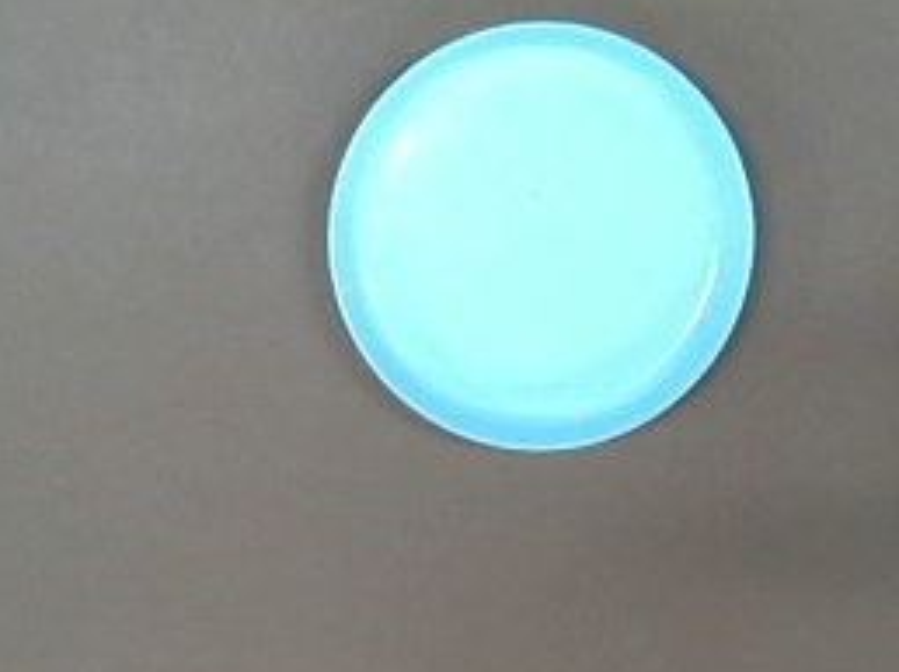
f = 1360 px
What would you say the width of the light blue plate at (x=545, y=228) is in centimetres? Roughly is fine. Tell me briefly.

About 18 centimeters, judging by the image.

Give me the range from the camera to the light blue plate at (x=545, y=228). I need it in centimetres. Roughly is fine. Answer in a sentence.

Its depth is about 60 centimeters.

